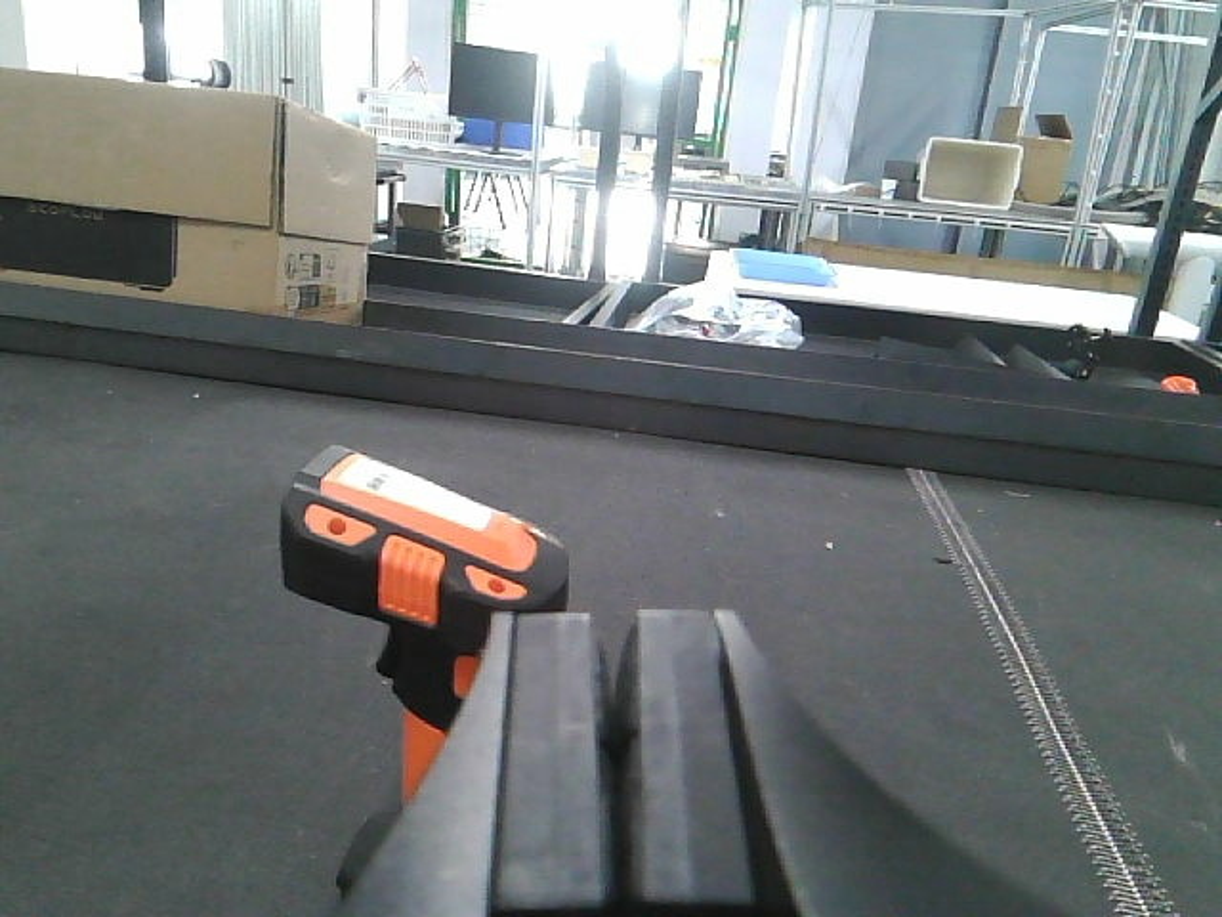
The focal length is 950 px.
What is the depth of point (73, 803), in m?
0.431
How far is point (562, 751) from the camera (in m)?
0.089
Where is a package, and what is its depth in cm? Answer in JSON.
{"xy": [218, 199], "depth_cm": 99.4}
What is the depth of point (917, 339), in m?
1.934
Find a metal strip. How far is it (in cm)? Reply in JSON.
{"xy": [1135, 889], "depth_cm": 43.3}
